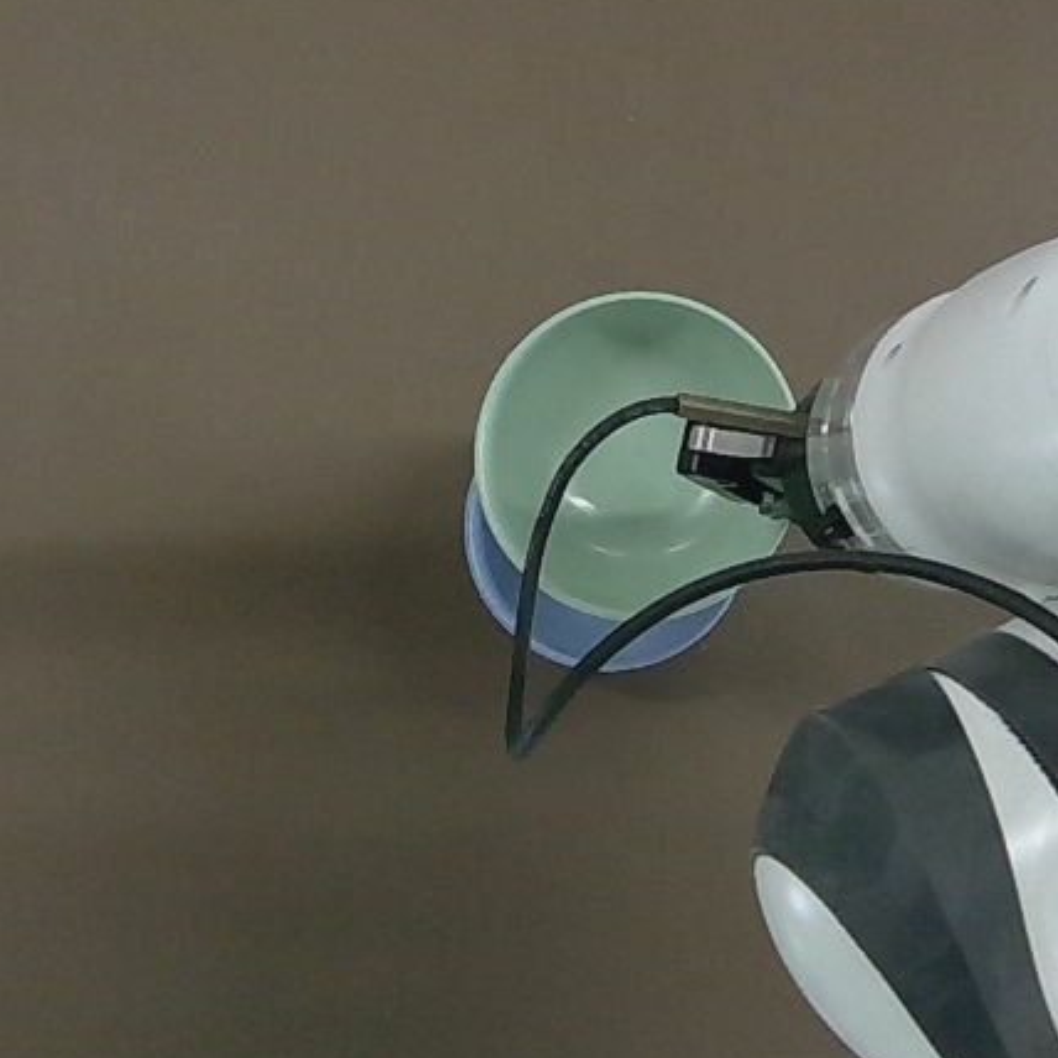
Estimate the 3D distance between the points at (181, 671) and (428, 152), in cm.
29.0
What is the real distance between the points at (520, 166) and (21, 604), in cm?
33.3
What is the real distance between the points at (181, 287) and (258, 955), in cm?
33.3
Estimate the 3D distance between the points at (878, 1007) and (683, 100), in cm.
57.1
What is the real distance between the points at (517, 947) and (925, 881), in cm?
50.1
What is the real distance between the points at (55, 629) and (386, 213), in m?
0.266
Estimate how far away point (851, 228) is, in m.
0.866
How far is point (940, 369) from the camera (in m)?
0.420
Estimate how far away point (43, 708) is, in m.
0.842
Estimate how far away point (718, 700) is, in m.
0.843
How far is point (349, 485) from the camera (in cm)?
85.0
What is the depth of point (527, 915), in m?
0.829
